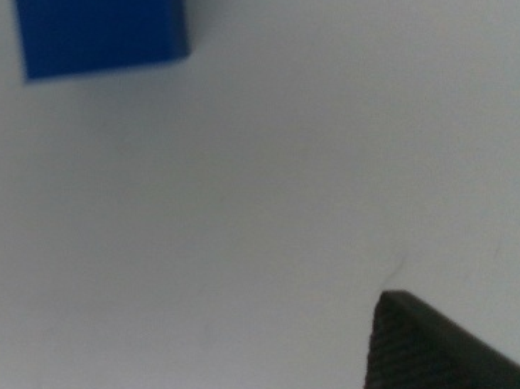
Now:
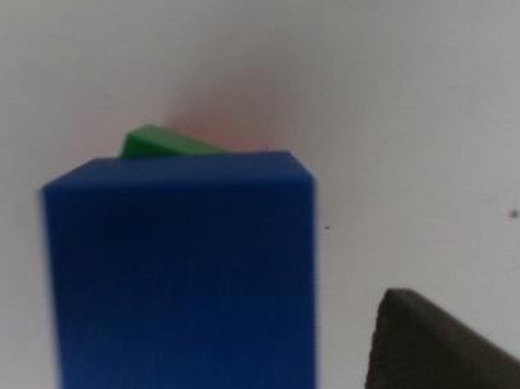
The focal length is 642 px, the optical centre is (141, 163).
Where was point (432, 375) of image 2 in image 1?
on the gripper
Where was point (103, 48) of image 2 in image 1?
out of view
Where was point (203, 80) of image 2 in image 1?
out of view
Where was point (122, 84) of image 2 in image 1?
out of view
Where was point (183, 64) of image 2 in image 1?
out of view
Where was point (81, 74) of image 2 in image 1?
out of view
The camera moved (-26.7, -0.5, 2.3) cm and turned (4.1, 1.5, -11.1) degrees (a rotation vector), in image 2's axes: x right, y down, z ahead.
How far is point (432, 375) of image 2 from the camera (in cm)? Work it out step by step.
Match in image 1: it moves with the camera, so can't triangulate
Estimated depth ≈ 9.5 cm
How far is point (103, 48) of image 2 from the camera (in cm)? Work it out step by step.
Match in image 1: out of view, so can't triangulate
Estimated depth ≈ 25.6 cm
